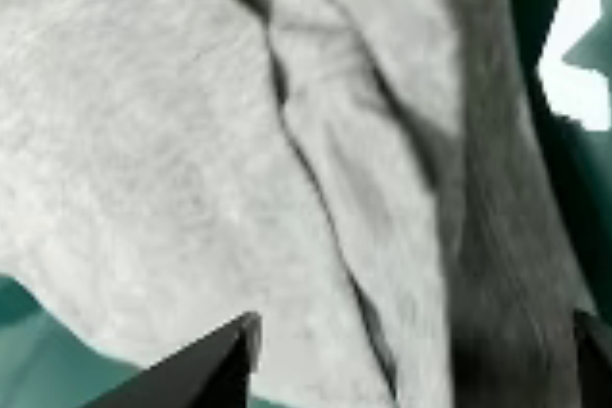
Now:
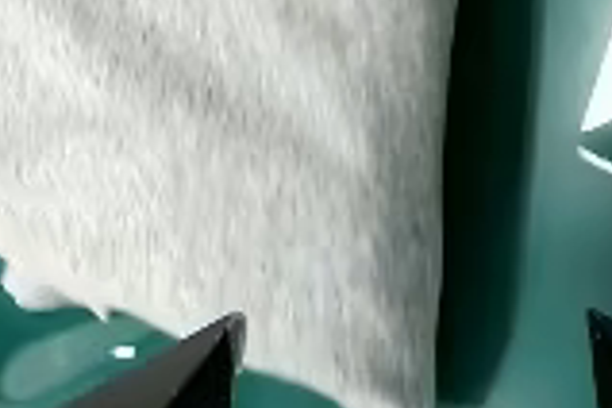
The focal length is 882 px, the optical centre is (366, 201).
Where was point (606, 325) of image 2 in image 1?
on the gripper
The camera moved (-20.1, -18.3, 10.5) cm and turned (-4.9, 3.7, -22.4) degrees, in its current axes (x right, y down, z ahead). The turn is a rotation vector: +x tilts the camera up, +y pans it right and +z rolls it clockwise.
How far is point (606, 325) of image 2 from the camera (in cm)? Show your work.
Match in image 1: it moves with the camera, so can't triangulate
Estimated depth ≈ 15.7 cm
